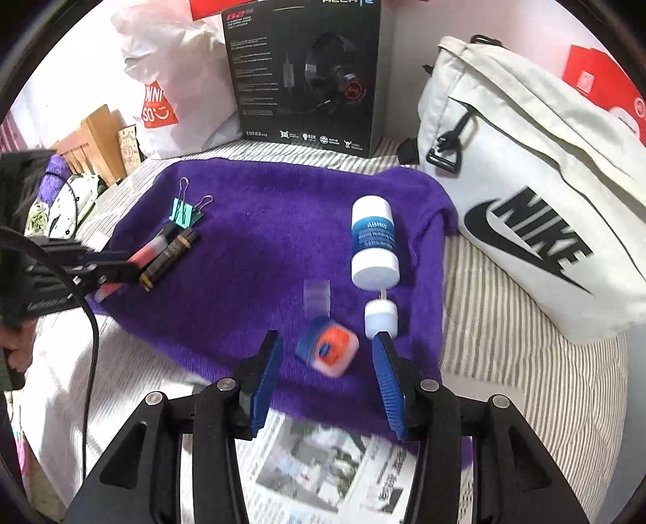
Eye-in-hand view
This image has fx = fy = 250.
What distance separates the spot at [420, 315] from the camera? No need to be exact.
Around 6 in
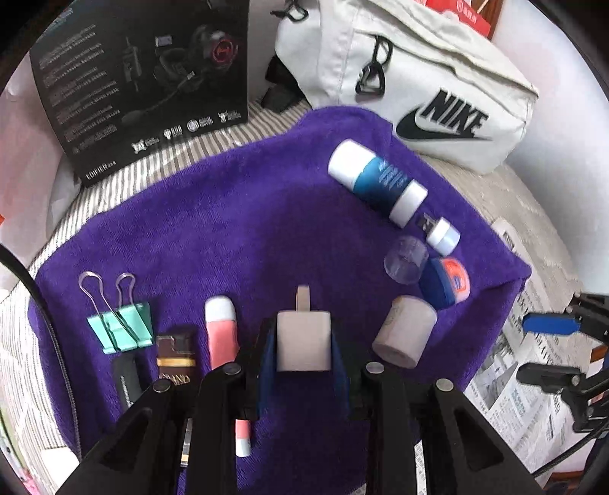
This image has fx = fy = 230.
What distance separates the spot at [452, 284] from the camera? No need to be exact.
Around 5 in
